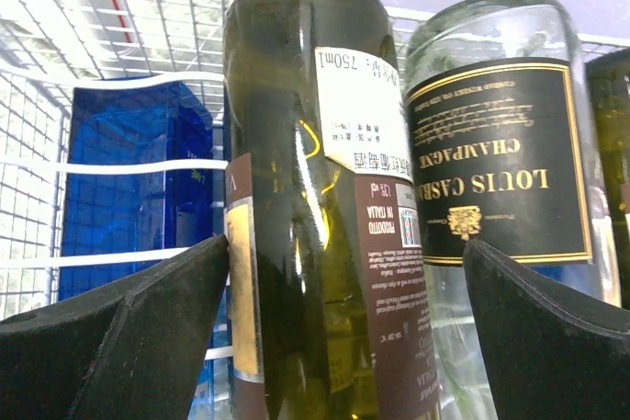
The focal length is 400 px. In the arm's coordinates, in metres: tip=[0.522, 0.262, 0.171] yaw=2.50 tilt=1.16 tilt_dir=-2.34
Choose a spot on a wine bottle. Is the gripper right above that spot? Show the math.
Wine bottle: at (305, 210)
Going straight down, the gripper lands at: (345, 247)
Error right in the picture ≈ -0.019 m
Error up in the picture ≈ 0.007 m
Picture right, in the arm's axes = (cos(yaw), sin(yaw)) = (cos(2.50), sin(2.50)) = (-0.801, 0.598)
Picture up, in the arm's axes = (-sin(yaw), cos(yaw)) = (-0.598, -0.801)
Move = error right × picture right + error up × picture up = -0.019 × (-0.801, 0.598) + 0.007 × (-0.598, -0.801) = (0.011, -0.017) m
Target = tip + move = (0.522, 0.262) + (0.011, -0.017) = (0.533, 0.245) m
Distance to move = √(0.011² + (-0.017)²) = 0.02025 m
Lined up (within 0.02 m)? 0.02025 ≥ 0.02, so no
